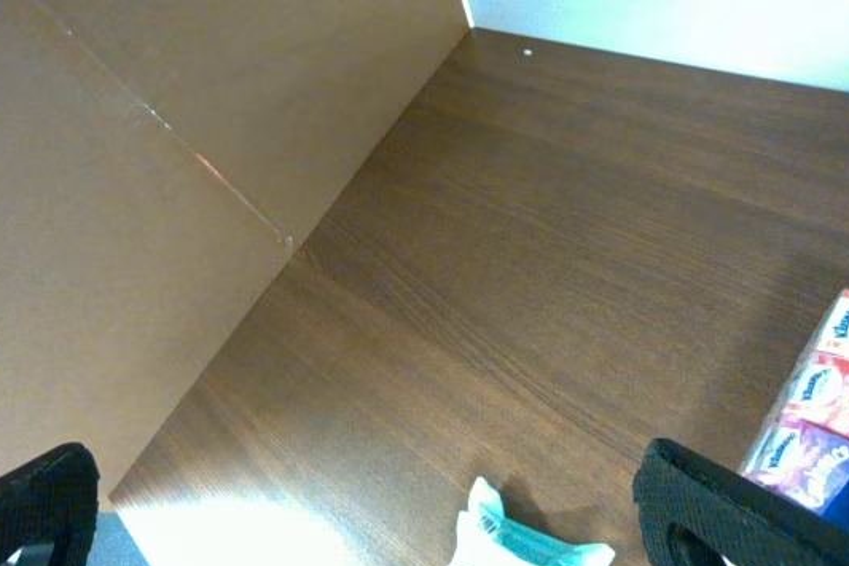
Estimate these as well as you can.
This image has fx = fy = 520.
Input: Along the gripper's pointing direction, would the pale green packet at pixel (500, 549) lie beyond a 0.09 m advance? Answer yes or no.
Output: yes
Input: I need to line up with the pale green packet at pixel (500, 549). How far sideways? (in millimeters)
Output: 90 mm to the right
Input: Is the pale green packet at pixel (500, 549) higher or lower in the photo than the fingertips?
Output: lower
